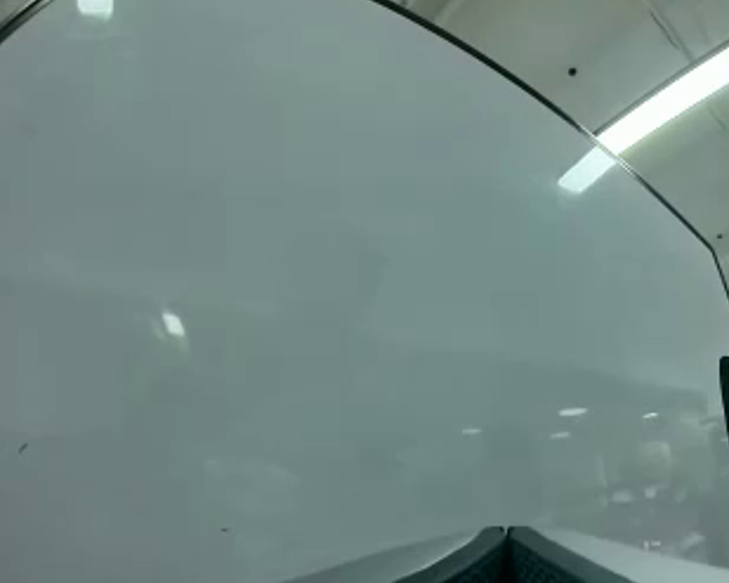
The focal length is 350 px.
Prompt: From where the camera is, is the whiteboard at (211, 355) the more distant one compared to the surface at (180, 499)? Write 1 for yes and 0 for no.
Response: 1

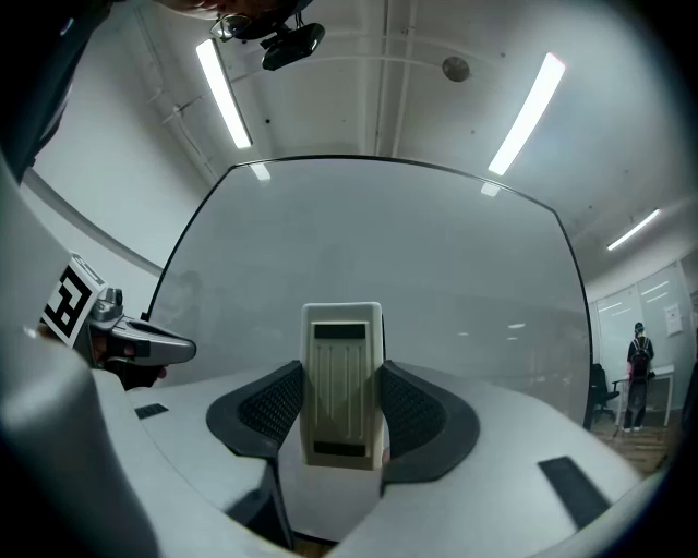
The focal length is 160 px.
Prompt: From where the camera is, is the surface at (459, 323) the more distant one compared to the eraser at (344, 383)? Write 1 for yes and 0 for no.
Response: 1

